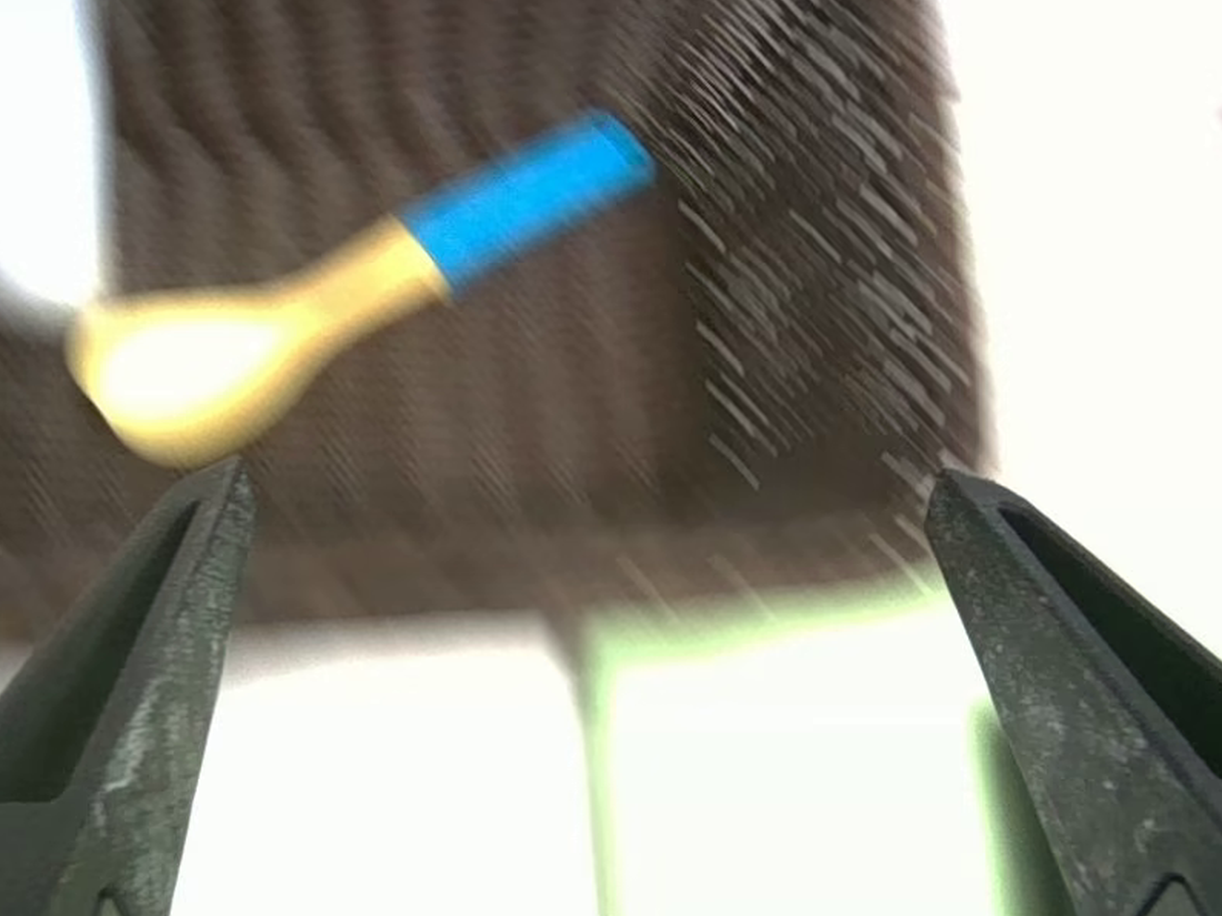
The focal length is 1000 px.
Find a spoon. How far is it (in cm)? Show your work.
Pixel: (272, 338)
Edge pixels: (92, 405), (607, 208)
Size in the image = √((607 - 92)² + (405 - 208)²) = 551 px
Actual size ≈ 17.3 cm
Depth = focal length · actual size / size in the image = 1000 · 17.3 / 551 = 31.4 cm
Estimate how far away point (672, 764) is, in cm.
29.4
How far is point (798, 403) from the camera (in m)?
0.28
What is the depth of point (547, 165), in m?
0.32
